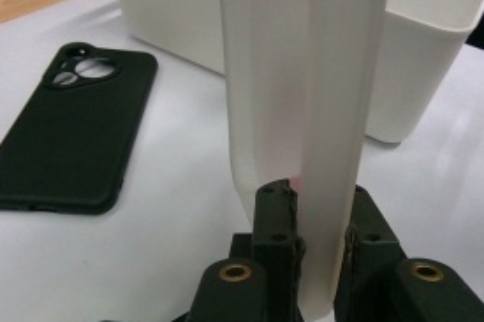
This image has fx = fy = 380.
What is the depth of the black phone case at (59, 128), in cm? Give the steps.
Physical span ~ 7.7 cm
Opposite edges: (19, 116), (130, 150)
Apparent span = sqrt((130 - 19)**2 + (150 - 116)**2) = 116 px
Distance = focal length * physical span / apparent span = 380 * 7.7 / 116 = 25.2 cm
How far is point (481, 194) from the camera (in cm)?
26.6
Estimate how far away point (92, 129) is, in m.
0.246
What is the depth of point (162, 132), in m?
0.266
